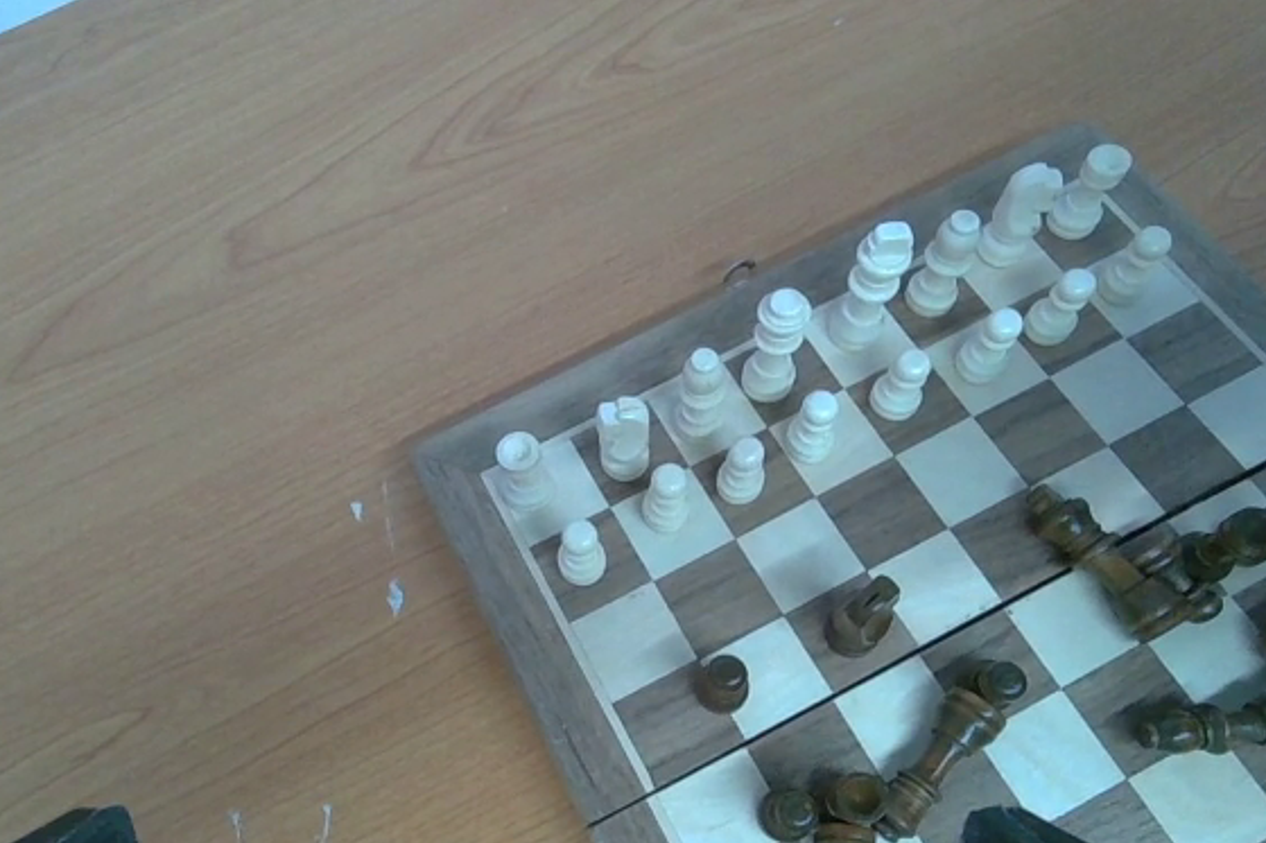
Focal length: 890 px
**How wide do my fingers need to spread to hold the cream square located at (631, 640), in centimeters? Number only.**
3.1

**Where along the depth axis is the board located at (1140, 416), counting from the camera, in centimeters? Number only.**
29.0

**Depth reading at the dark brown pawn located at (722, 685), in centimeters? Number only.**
25.8

